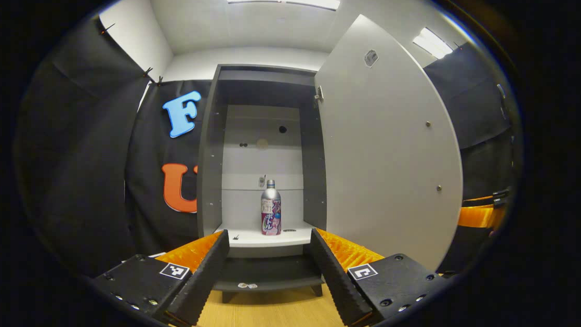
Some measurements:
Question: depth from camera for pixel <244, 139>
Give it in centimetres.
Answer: 67.8 cm.

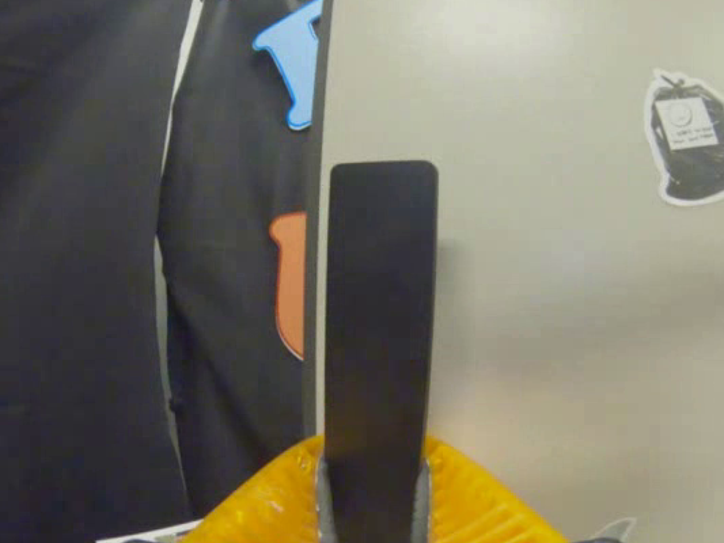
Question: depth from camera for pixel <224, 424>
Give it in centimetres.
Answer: 73.2 cm.

